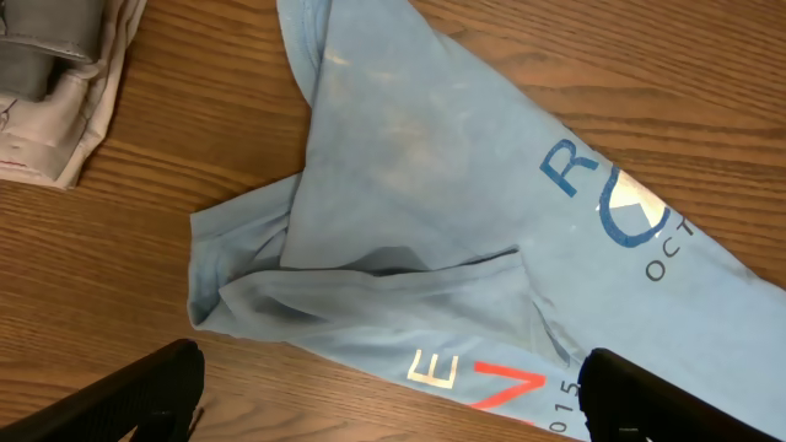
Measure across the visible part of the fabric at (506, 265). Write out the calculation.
Real size: about 20.5 cm
Opposite edges: (466, 403), (550, 115)
Size in pixels = sqrt((550 - 466)^2 + (403 - 115)^2) = 300 px
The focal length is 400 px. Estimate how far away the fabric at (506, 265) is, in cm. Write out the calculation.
Distance from the camera = focal length * real size / size in pixels = 400 * 20.5 / 300 = 27.3 cm
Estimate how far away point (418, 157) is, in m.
0.26
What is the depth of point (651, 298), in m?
0.28
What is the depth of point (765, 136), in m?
0.27
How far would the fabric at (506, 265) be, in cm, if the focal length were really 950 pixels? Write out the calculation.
Distance from the camera = focal length * real size / size in pixels = 950 * 20.5 / 300 = 64.9 cm
